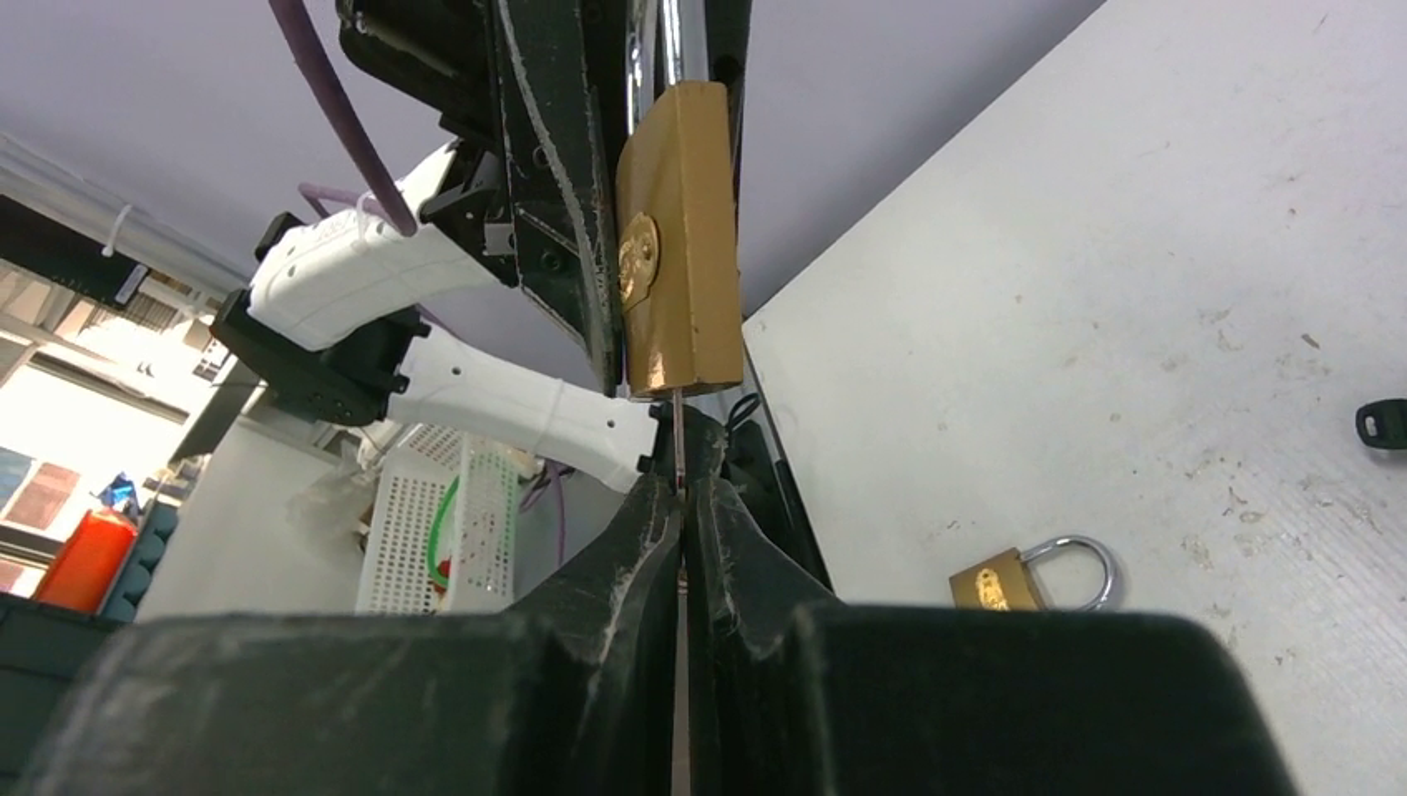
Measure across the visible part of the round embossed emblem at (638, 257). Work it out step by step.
Actual span ≈ 1.7 cm
Edge pixels: (638, 214), (638, 302)
Span in pixels = 302 − 214 = 88 px
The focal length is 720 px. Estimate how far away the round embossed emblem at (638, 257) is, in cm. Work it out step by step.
Distance = focal length × actual span / span in pixels = 720 × 1.7 / 88 = 13.9 cm
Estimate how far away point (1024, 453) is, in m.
0.510
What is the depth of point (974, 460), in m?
0.536
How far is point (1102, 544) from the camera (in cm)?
44.3
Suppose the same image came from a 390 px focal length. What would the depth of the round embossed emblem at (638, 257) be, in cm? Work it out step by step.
Distance = focal length × actual span / span in pixels = 390 × 1.7 / 88 = 7.5 cm
